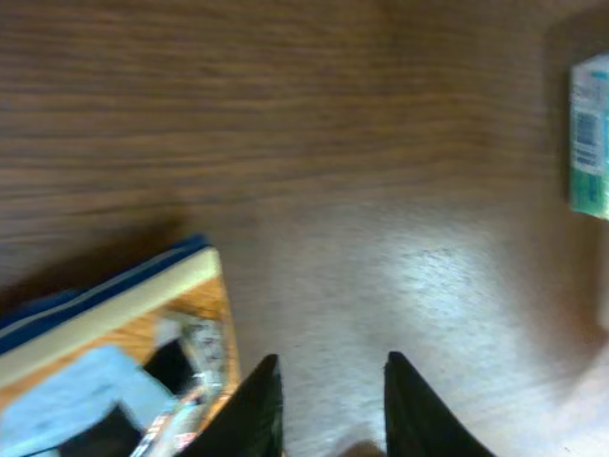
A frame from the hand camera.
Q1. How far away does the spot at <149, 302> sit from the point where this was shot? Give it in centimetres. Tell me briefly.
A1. Around 13.2 cm.

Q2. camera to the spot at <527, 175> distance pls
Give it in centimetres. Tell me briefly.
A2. Somewhere near 19.7 cm.

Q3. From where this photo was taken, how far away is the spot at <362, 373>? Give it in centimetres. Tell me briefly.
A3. Depth: 21.1 cm.

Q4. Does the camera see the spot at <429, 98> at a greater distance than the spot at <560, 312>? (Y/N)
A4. N

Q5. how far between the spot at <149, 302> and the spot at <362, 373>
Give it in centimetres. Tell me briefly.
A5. About 12.3 cm apart.

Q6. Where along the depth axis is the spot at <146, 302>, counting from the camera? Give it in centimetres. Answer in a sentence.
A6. Its depth is about 13.2 cm.

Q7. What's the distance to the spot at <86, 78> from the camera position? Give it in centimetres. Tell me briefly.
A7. Maybe 12.8 cm.

